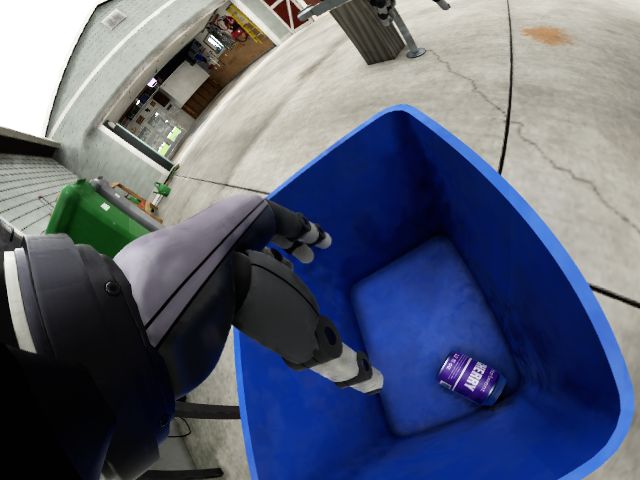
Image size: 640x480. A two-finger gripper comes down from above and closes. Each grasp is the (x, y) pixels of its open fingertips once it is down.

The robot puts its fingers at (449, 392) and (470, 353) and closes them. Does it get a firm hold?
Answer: Yes

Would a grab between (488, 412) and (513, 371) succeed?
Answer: No

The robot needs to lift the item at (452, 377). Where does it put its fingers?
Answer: [[458, 400], [483, 357]]

